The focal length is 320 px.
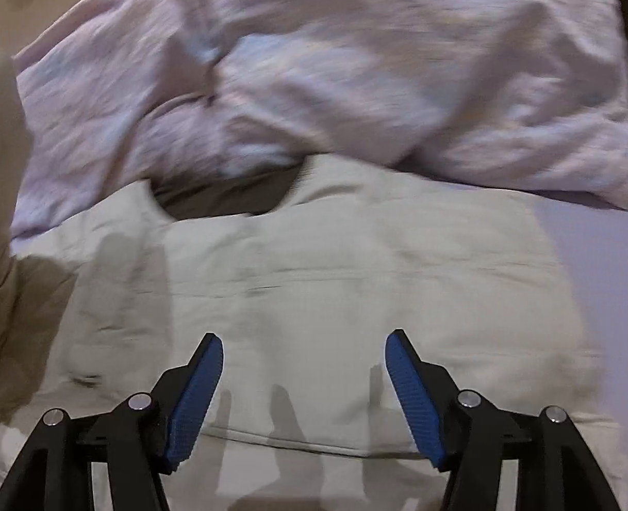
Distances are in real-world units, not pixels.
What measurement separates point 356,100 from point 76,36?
0.38 m

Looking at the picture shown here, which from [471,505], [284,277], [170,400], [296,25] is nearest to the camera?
[471,505]

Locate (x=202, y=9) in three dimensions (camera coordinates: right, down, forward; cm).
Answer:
(-12.5, -28.4, 26.8)

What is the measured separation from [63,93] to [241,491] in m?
0.46

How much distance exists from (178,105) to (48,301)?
261 millimetres

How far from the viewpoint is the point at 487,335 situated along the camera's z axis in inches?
6.75

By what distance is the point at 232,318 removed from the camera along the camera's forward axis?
0.21m

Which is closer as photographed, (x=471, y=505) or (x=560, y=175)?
(x=471, y=505)

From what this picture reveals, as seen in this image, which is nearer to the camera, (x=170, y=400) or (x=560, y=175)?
(x=170, y=400)

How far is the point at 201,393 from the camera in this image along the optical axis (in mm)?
93

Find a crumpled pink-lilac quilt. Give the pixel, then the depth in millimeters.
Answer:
[331,56], 270 millimeters

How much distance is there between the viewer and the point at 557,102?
0.24 metres

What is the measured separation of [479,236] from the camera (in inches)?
9.33

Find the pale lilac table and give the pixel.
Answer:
(625,293)

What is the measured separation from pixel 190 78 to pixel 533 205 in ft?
1.36

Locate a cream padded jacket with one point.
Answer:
(331, 314)

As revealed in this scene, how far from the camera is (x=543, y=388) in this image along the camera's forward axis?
0.13 m

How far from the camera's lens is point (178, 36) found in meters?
0.27

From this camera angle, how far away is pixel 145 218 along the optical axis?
0.28 metres

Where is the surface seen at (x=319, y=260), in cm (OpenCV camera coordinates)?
(0.4, 0.4, 24.0)
